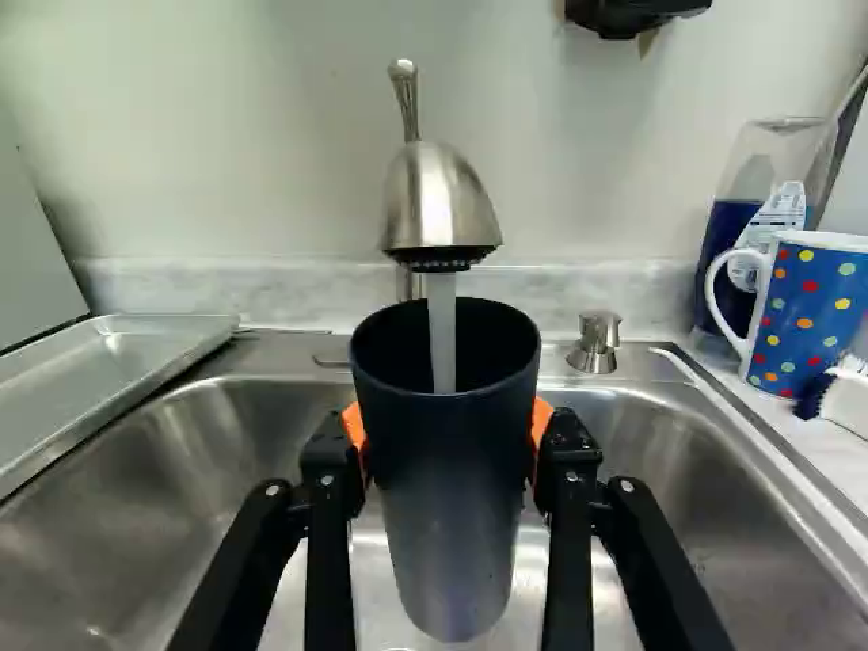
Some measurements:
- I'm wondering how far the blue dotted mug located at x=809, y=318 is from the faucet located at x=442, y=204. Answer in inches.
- 13.8 inches
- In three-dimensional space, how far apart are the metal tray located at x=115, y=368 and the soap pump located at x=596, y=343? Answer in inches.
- 22.0 inches
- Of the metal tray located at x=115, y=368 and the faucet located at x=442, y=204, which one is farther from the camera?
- the metal tray
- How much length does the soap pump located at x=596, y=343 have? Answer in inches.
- 2.6 inches
